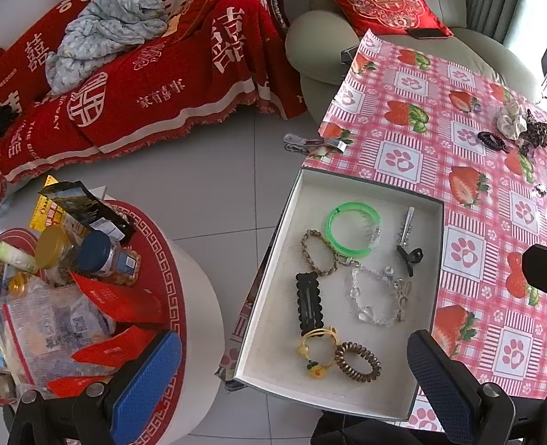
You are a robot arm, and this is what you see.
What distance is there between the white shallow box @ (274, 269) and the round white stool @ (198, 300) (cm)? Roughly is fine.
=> 38 cm
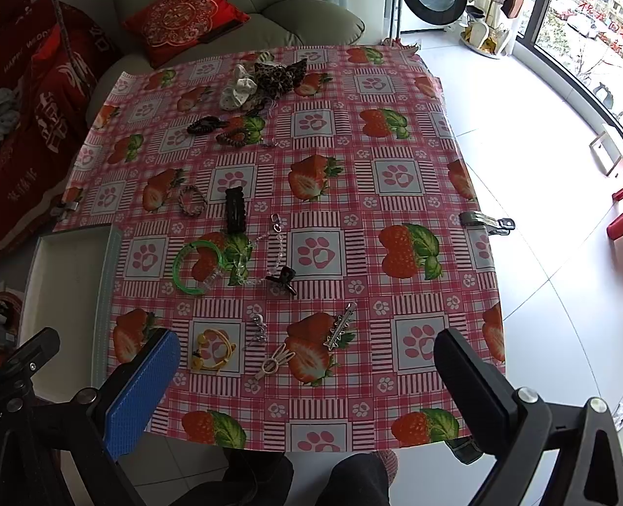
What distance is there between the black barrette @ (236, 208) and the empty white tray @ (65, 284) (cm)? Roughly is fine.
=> 33 cm
